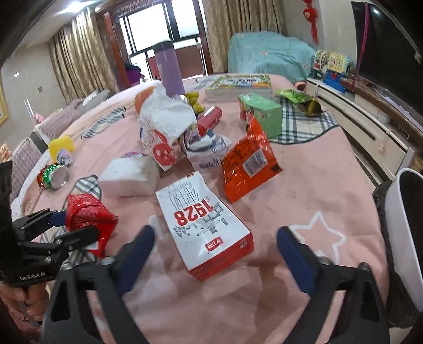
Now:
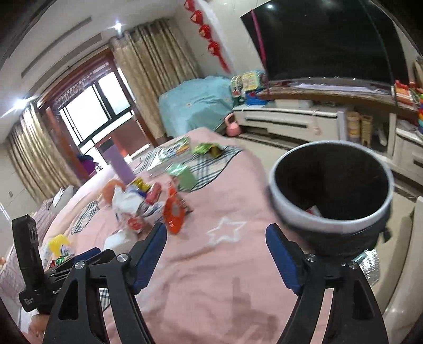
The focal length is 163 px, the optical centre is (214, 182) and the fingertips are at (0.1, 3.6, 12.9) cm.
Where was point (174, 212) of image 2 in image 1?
[249, 164]
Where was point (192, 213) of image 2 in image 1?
[274, 180]
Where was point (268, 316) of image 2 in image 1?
out of view
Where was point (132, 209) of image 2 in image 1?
[172, 129]
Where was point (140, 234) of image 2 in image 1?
[167, 172]
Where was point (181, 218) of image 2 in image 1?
[253, 179]
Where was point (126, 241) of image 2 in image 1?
[140, 179]
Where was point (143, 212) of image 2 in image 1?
[188, 142]
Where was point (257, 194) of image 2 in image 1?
[371, 202]
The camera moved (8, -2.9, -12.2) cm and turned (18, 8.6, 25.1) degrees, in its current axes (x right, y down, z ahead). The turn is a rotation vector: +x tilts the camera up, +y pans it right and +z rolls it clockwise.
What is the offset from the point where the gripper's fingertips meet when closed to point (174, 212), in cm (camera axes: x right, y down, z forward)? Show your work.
Same point in image 1: (249, 164)
Lens distortion: small
Corrected for the turn = (249, 164) rotated by (-18, -8.6, -25.1) degrees = (225, 206)
Parallax in x = 225 - 174 = 51 px
Pixels from centre = 225 - 214 = 11 px
Depth = (focal length * move right - pixels from centre * move ahead) / parallax = (163 * 8 - 11 * (-12.2)) / 51 = (1304 - (-134.2)) / 51 = 1438.2 / 51 = 28.2 cm
Right of the camera ≈ -7.0 cm
Down from the camera ≈ 5.4 cm
Offset = (right, down, depth) - fingertips = (-7.0, 5.4, 28.2) - (0.1, 3.6, 12.9) = (-7.1, 1.8, 15.3) cm
Would closing now pinch that exact spot? no
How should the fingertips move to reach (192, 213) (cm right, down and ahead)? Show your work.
Same point in image 1: (274, 180)
Lens distortion: small
Corrected for the turn = (274, 180) rotated by (-18, -8.6, -25.1) degrees = (254, 210)
Parallax in x = 254 - 192 = 62 px
Pixels from centre = 254 - 214 = 40 px
Depth = (focal length * move right - pixels from centre * move ahead) / parallax = (163 * 8 - 40 * (-12.2)) / 62 = (1304 - (-488)) / 62 = 1792 / 62 = 28.9 cm
Right of the camera ≈ -4.0 cm
Down from the camera ≈ 5.7 cm
Offset = (right, down, depth) - fingertips = (-4.0, 5.7, 28.9) - (0.1, 3.6, 12.9) = (-4.1, 2.1, 16.0) cm
Would closing now pinch that exact spot? no
